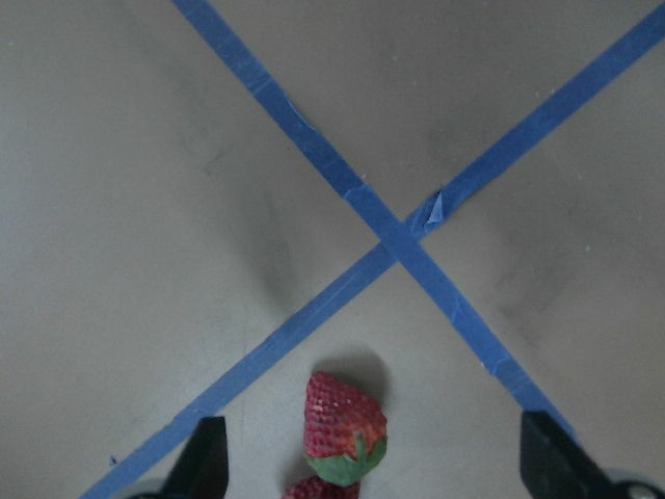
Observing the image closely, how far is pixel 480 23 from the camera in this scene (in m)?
0.170

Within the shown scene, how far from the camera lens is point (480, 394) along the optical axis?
189 mm

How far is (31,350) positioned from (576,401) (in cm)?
21.8

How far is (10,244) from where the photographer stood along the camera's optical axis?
190 millimetres

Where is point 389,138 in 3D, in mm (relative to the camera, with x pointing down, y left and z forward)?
(-41, -20, 177)

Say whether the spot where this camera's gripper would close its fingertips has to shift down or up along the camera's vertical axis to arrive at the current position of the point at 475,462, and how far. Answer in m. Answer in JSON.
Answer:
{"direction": "down", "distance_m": 0.027}

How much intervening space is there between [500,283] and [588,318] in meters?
0.036

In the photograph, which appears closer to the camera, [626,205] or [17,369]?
[626,205]

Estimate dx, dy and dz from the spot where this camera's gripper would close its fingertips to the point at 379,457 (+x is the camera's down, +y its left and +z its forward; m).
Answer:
(0.015, -0.004, 0.010)

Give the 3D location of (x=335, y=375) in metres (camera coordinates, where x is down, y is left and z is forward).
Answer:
(0.049, 0.000, 0.191)

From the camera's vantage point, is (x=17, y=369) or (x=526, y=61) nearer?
(x=526, y=61)

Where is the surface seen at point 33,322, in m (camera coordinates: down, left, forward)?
(0.029, 0.121, 0.194)

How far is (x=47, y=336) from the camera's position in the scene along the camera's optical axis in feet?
0.639

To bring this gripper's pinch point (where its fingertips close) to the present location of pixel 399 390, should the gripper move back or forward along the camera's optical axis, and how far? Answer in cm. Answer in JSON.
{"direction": "forward", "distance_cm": 3.0}

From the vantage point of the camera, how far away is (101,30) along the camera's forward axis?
177mm

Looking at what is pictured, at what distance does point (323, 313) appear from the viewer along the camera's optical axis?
0.188 metres

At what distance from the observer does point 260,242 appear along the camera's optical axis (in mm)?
185

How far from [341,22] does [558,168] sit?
0.310ft

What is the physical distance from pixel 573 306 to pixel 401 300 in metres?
0.064

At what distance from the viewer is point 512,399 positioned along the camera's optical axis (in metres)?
0.189

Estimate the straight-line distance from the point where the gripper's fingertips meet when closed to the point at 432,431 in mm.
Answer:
44

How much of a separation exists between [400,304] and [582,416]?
84mm

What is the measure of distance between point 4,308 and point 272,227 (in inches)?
4.51

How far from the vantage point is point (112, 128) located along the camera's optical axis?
0.597ft
